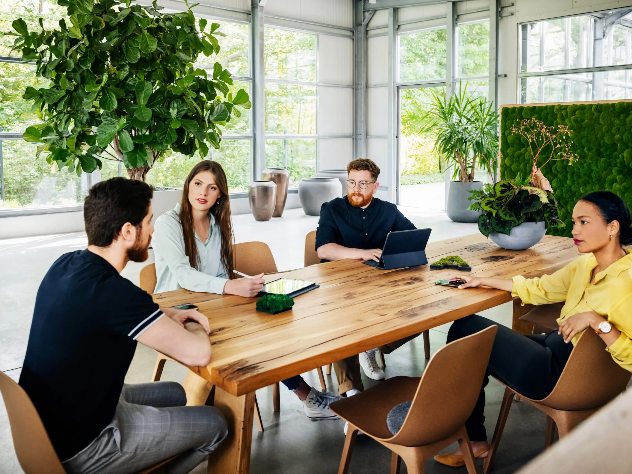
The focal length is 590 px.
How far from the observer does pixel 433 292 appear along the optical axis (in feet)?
8.21

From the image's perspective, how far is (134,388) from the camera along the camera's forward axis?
2096 mm

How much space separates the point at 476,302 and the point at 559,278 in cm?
42

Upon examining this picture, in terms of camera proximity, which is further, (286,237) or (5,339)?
(286,237)

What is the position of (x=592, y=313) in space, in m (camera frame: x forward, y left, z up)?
(2.03, -0.96, -0.27)

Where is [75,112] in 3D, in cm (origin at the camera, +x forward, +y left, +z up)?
(365, 148, 77)

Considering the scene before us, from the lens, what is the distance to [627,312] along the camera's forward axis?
204 centimetres

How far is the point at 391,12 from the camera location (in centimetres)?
1135

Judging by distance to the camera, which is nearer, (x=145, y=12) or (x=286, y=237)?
(x=145, y=12)

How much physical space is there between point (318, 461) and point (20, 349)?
2.39m

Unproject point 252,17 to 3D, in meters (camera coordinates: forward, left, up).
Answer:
(10.78, 1.16, 4.02)

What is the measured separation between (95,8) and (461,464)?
127 inches

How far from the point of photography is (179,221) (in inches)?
110

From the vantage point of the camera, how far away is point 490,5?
9542 millimetres

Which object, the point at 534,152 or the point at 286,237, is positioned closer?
the point at 534,152

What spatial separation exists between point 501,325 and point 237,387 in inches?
49.8

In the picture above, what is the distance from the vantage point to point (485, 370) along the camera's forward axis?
189cm

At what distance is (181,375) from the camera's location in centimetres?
344

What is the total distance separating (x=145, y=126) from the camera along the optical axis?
3664 millimetres

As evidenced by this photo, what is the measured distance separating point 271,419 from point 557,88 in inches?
302

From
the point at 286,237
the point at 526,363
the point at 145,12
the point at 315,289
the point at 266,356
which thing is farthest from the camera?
the point at 286,237

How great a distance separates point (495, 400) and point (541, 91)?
712cm

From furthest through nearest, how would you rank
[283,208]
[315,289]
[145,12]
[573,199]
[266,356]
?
1. [283,208]
2. [573,199]
3. [145,12]
4. [315,289]
5. [266,356]
